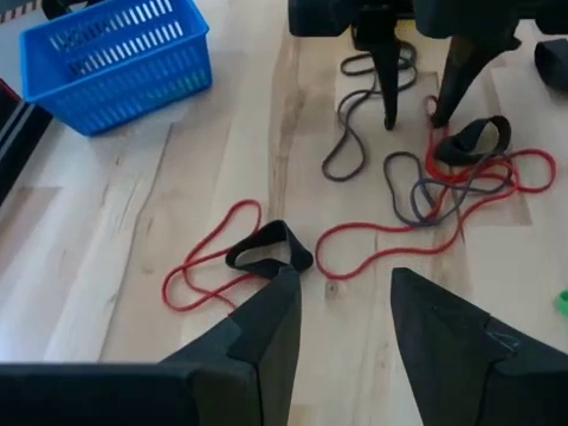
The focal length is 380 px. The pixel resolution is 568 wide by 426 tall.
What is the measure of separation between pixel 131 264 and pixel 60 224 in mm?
79

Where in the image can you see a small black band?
[268, 250]

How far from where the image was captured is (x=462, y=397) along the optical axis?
6.4 cm

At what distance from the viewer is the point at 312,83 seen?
0.341 m

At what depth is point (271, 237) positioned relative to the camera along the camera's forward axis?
0.842 ft

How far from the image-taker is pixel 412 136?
28.8 cm

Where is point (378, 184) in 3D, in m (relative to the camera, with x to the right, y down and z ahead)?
(0.068, -0.021, 0.271)

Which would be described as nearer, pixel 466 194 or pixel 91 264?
pixel 466 194

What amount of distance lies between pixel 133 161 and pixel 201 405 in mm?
322

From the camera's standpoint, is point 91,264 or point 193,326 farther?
point 91,264

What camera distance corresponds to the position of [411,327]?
86 millimetres

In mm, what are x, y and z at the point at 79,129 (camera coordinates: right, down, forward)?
(-176, -72, 344)

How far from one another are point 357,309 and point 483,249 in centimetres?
8.8

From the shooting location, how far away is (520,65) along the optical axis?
0.307 meters

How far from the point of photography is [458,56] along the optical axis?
9.94 inches

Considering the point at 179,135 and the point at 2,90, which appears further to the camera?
the point at 2,90

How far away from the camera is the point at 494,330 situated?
65 mm

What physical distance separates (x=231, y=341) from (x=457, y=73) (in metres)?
0.259
